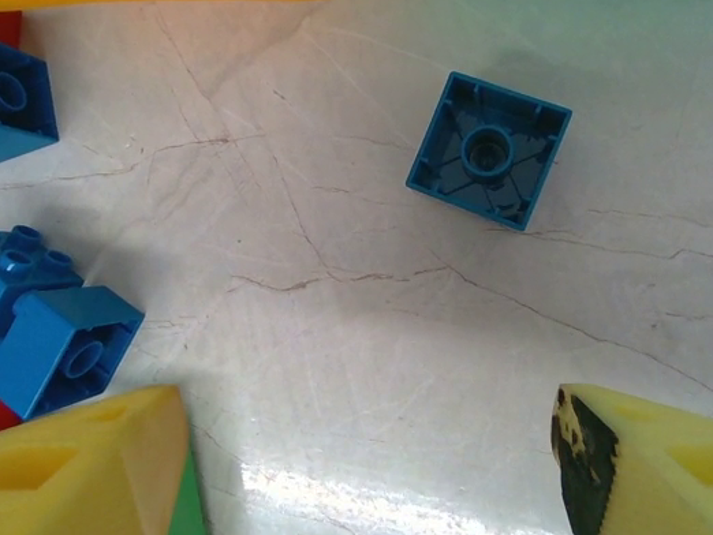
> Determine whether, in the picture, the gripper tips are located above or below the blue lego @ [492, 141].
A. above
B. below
B
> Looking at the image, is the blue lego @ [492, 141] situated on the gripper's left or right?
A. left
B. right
B
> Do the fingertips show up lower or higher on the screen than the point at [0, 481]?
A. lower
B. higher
B
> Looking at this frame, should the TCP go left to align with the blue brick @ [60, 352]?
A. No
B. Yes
B
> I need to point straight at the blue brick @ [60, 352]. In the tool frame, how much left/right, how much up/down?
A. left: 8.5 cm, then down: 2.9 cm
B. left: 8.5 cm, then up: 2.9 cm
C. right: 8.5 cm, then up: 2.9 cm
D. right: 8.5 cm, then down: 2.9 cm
A
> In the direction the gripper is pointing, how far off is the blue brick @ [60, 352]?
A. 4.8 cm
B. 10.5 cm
A
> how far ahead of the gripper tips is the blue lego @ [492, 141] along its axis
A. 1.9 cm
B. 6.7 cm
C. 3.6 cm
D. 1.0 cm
B
